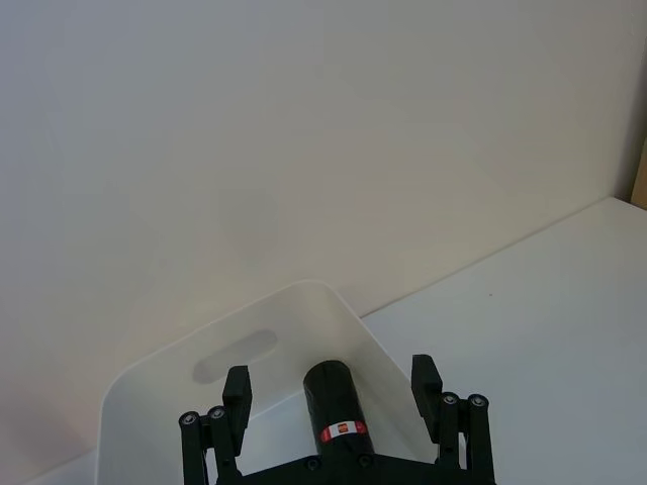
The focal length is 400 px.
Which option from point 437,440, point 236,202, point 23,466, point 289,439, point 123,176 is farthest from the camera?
point 23,466

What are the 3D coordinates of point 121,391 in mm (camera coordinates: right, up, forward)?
(-155, -116, 307)

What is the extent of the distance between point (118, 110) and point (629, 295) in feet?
1.564

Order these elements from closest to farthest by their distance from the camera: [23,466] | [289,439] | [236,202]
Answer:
[236,202] → [289,439] → [23,466]

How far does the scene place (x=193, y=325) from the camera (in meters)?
0.376

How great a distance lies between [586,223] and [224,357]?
445mm

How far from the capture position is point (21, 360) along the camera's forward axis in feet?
1.082

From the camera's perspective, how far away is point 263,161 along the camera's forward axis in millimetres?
319

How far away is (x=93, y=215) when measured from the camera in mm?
293

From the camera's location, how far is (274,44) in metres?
0.278

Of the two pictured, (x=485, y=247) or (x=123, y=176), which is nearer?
(x=123, y=176)

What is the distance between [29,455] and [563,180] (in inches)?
24.91

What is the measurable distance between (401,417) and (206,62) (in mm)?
295

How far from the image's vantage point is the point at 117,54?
24.9 cm

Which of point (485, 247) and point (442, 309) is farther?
point (485, 247)

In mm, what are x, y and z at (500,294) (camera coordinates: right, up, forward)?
(194, -56, 429)

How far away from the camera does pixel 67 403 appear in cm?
36.8

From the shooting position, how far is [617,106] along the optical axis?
0.428 meters

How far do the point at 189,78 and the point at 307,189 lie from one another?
0.128 meters

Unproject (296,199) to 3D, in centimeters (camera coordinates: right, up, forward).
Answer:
(-2.1, 3.8, 34.8)

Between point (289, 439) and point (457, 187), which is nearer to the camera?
point (289, 439)

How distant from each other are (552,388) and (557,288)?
121mm

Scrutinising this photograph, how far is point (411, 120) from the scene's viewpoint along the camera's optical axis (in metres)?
0.348
